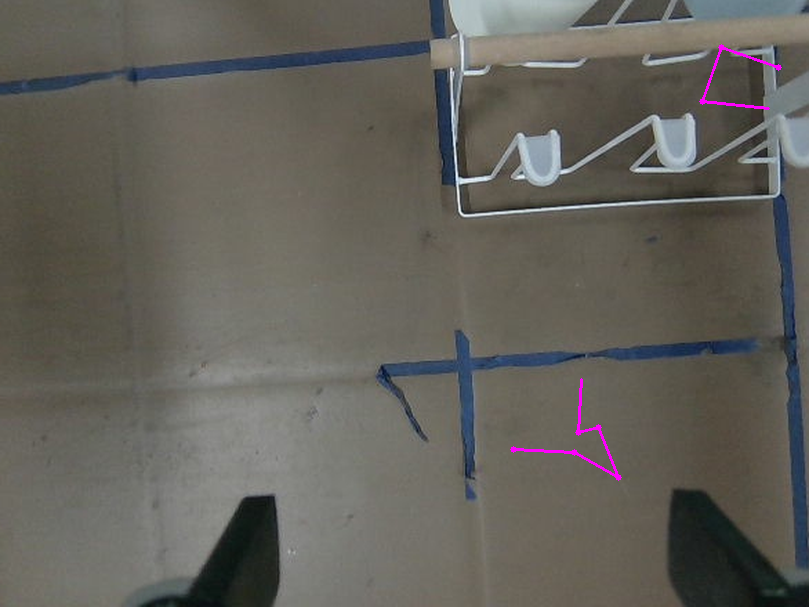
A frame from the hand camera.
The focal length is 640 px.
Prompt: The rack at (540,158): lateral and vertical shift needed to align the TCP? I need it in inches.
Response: 2 inches right and 4 inches up

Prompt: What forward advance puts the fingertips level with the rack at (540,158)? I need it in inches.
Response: 7 inches

